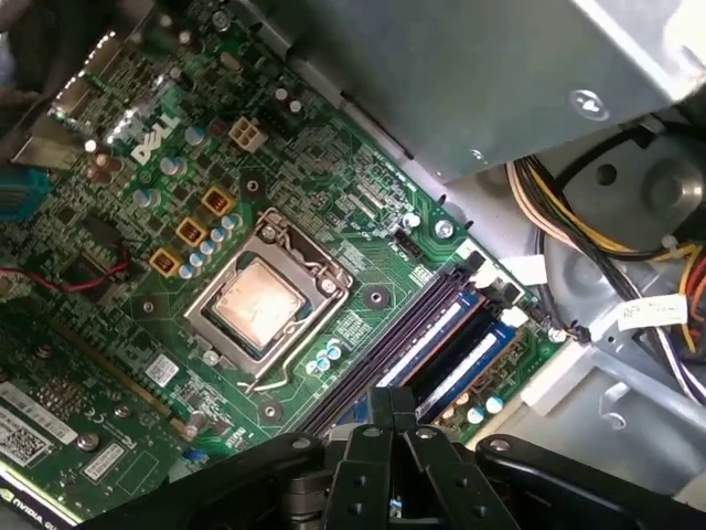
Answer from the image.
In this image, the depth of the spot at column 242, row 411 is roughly 20.9cm.
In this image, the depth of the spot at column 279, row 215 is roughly 19.4cm.
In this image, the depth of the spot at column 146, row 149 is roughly 19.4cm.
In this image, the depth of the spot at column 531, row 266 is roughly 20.1cm.
